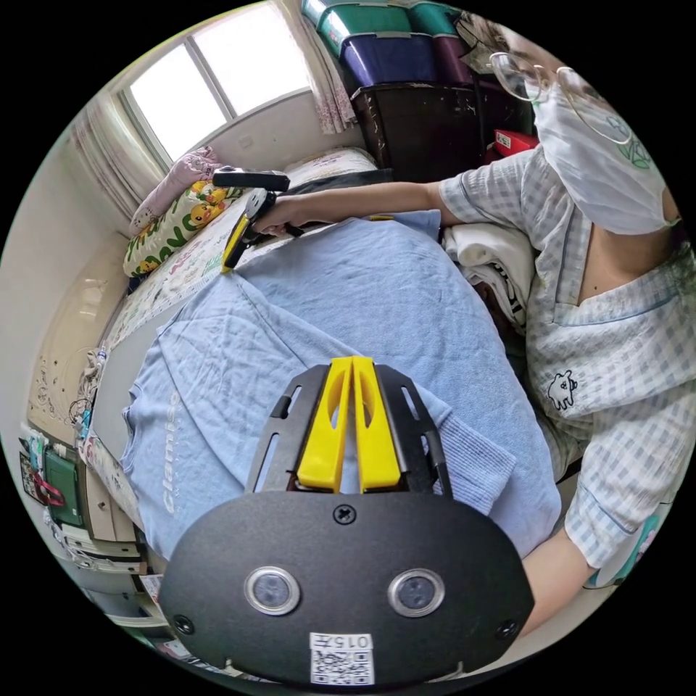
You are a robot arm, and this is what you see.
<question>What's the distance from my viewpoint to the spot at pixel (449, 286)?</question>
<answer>288 millimeters</answer>
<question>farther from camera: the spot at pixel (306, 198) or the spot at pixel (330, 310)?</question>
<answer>the spot at pixel (306, 198)</answer>
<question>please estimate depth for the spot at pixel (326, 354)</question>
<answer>275 millimeters</answer>
